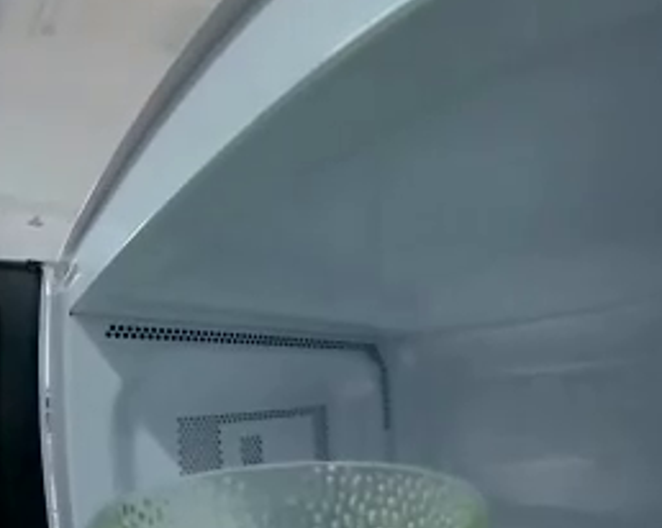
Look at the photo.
Input: i need the depth for the spot at column 573, row 485
a. 215.7 centimeters
b. 22.3 centimeters
c. 101.2 centimeters
d. 47.5 centimeters
Output: b. 22.3 centimeters
Input: i need the depth for the spot at column 211, row 180
a. 7.9 centimeters
b. 3.7 centimeters
c. 1.7 centimeters
d. 16.7 centimeters
Output: a. 7.9 centimeters
Input: i need the depth for the spot at column 165, row 360
a. 50.4 centimeters
b. 31.7 centimeters
c. 19.9 centimeters
d. 12.5 centimeters
Output: c. 19.9 centimeters
